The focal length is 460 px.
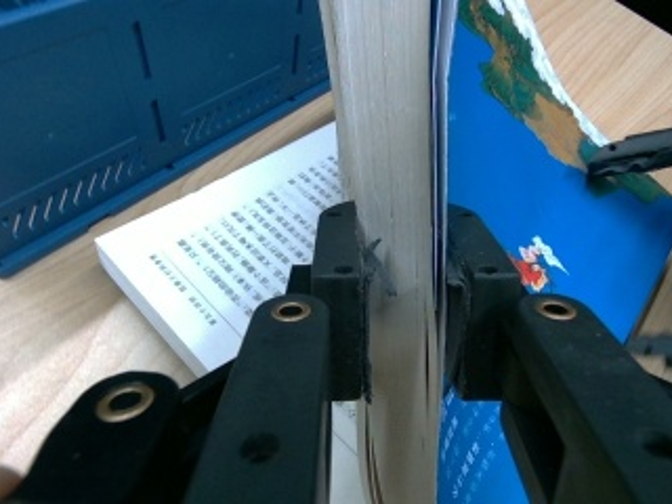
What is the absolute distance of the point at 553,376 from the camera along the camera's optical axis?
61mm

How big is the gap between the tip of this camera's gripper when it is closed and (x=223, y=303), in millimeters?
102

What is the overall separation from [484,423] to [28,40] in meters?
0.200

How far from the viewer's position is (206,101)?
0.724ft

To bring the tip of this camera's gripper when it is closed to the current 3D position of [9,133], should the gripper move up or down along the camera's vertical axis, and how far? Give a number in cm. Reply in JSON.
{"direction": "up", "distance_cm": 3.6}

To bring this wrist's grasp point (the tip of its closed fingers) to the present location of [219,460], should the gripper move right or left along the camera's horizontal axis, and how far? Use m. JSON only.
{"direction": "left", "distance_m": 0.024}

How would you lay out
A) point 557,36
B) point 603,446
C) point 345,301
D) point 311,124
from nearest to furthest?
point 603,446
point 345,301
point 311,124
point 557,36

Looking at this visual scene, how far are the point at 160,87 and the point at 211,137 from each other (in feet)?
0.152

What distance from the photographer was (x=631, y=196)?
23.4cm

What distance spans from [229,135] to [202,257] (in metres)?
0.082

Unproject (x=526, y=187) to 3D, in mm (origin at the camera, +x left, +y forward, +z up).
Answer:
(-93, 217, 31)

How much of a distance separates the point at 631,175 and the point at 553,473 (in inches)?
8.86

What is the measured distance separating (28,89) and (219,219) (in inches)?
3.23

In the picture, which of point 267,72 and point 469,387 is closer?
point 469,387

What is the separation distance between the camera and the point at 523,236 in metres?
0.209

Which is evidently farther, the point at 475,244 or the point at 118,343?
the point at 118,343

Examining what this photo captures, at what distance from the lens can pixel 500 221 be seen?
208 mm

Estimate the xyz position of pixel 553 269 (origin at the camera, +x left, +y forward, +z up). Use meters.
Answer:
(-0.101, 0.206, -0.008)

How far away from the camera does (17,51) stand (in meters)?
0.146

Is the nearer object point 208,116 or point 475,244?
point 475,244

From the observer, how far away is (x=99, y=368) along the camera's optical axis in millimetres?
184

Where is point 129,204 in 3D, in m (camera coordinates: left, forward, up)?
(0.097, 0.221, 0.022)

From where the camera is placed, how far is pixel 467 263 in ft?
0.280

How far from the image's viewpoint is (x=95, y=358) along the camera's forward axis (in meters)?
0.186

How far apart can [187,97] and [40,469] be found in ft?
0.612

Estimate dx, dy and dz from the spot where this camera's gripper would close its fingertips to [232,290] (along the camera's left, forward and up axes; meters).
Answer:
(0.054, 0.084, -0.021)

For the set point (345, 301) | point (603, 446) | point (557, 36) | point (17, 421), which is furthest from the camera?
point (557, 36)
